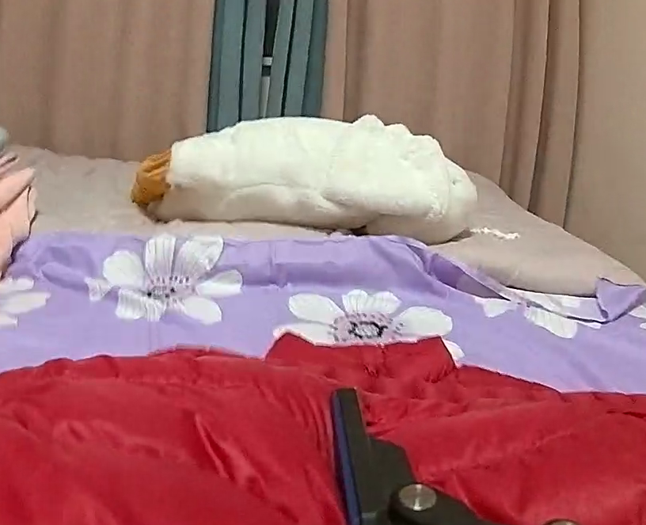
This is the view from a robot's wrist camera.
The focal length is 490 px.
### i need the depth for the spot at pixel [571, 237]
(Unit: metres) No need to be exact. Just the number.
0.99

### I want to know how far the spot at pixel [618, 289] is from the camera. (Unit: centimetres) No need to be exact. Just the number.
76

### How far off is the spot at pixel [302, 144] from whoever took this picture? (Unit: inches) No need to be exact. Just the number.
32

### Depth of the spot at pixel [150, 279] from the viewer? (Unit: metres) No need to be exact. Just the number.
0.70

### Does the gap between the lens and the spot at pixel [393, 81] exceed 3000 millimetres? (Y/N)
N

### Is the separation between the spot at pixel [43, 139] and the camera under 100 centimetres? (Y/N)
N

